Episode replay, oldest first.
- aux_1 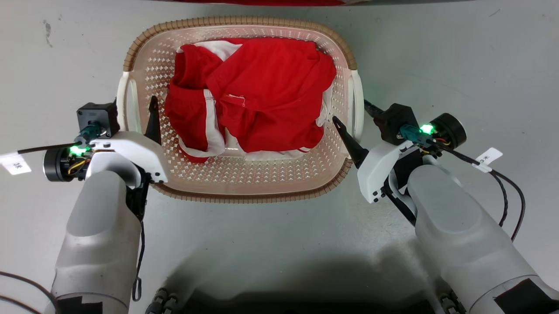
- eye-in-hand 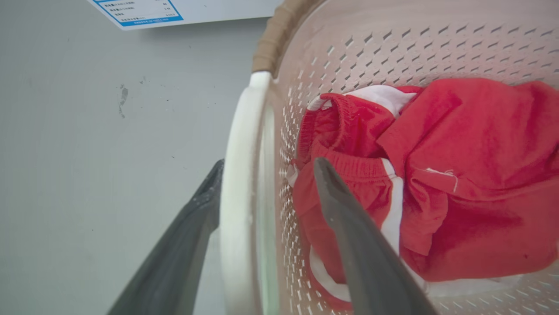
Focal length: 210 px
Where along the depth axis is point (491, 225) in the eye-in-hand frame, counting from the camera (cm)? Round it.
about 17 cm
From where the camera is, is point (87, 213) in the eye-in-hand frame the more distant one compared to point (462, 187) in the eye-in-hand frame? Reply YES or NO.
YES
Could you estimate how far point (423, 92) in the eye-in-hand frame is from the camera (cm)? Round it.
about 19 cm
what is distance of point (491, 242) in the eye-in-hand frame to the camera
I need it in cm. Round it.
about 17 cm
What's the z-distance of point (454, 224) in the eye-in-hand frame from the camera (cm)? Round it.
about 18 cm
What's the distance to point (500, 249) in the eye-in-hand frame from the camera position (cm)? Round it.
about 17 cm
